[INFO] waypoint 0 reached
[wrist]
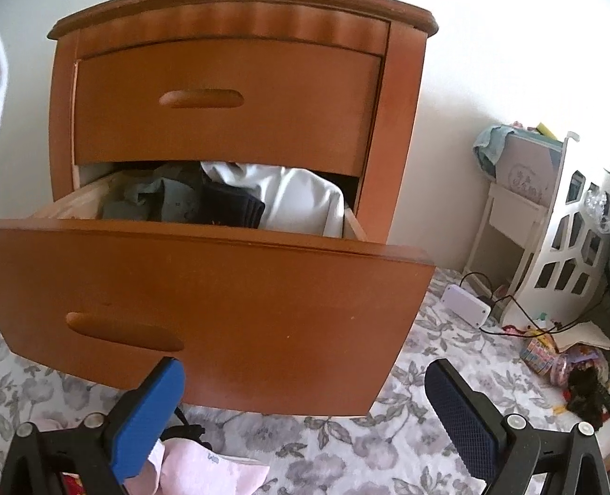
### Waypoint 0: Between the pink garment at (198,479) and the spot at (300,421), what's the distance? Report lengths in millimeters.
about 158 mm

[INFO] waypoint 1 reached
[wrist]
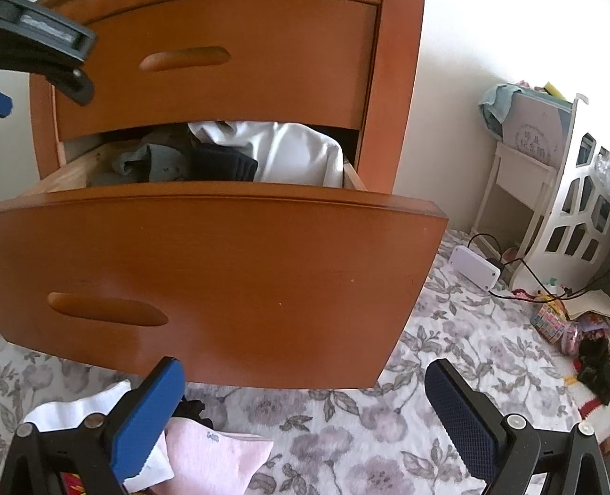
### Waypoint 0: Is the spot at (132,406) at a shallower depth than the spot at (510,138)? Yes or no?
yes

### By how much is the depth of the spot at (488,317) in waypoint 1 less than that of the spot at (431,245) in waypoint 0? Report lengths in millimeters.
316 mm

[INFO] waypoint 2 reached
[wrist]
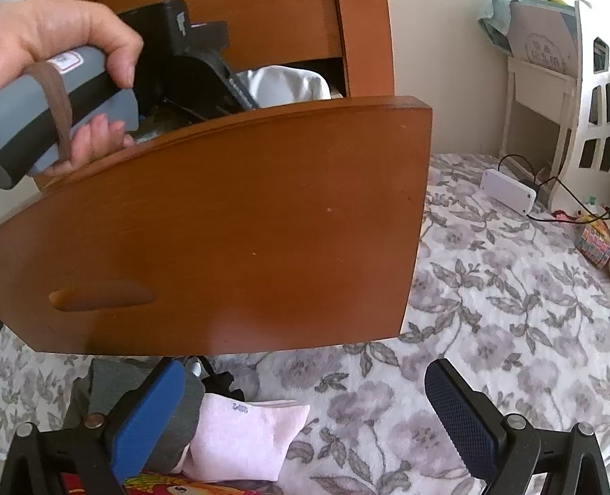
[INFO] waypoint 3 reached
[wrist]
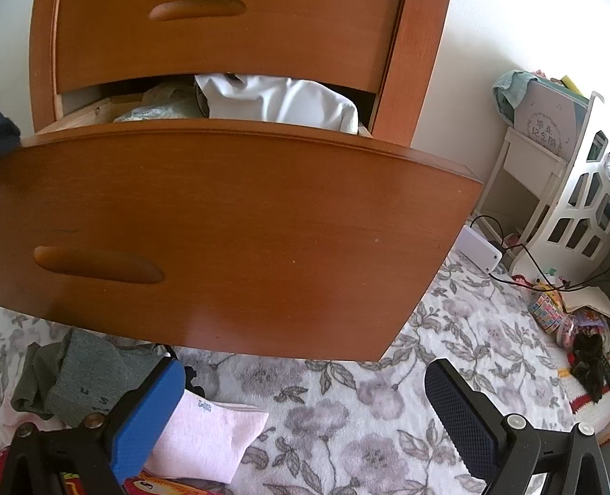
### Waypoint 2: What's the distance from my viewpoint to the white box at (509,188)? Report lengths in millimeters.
about 440 mm

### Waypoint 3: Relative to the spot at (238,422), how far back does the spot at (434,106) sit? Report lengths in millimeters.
about 353 mm

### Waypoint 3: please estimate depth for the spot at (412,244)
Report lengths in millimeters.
about 128 mm

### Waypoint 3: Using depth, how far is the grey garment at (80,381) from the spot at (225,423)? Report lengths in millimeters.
about 142 mm

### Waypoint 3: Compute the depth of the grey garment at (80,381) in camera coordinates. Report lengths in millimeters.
about 121 mm

